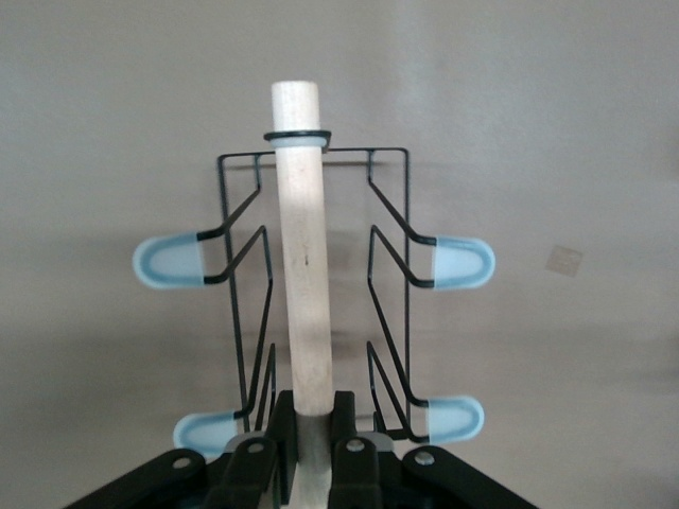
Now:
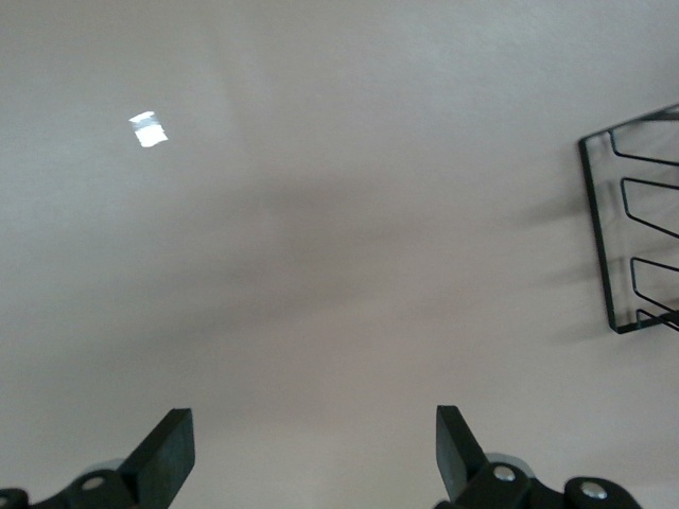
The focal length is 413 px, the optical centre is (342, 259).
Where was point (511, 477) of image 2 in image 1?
on the gripper
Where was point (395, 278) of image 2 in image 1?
[22, 288]
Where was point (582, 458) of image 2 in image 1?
out of view
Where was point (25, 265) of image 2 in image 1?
out of view
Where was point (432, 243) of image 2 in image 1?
[77, 255]
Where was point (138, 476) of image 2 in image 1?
on the gripper
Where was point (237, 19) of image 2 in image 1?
out of view
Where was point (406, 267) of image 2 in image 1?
[39, 278]
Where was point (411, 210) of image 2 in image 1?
[54, 205]
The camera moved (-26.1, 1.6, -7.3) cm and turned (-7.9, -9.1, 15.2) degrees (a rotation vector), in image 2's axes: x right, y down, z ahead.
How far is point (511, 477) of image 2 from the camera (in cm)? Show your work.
Same point in image 1: it moves with the camera, so can't triangulate
Depth by eye ≈ 10.1 cm
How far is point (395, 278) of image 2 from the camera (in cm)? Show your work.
Same point in image 1: (22, 288)
Lens distortion: small
Without the rotation = (22, 288) rotated by (7.9, 9.1, -15.2) degrees = (128, 297)
Disparity in x = 128 − 395 = -267 px
Pixels from centre = 128 − 342 = -214 px
Depth = (focal length × move right − pixels from centre × move ahead) / disparity = (413 × (-26.1) − (-214) × (-7.3)) / (-267) = (-10779.3 − 1562.2) / (-267) = -12341.5 / (-267) = 46.2 cm
